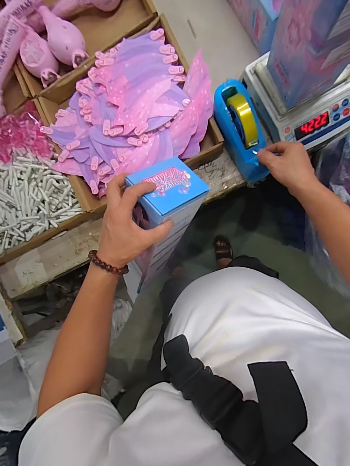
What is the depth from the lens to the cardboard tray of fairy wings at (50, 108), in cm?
54.3
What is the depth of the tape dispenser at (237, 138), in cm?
46.9
